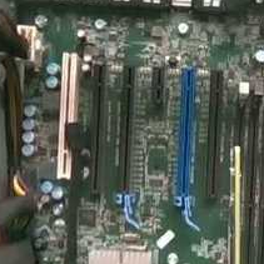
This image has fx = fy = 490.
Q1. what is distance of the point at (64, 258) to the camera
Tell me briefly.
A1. About 354 mm.

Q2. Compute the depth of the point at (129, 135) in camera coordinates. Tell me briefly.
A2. That's 349 mm.

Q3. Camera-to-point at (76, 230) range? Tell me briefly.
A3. 353 mm from the camera.

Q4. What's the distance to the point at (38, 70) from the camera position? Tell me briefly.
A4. Roughly 367 mm from the viewpoint.

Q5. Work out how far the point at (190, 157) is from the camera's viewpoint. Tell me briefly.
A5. Estimated at 352 mm.

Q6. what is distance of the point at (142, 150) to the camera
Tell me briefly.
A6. Approximately 357 mm.

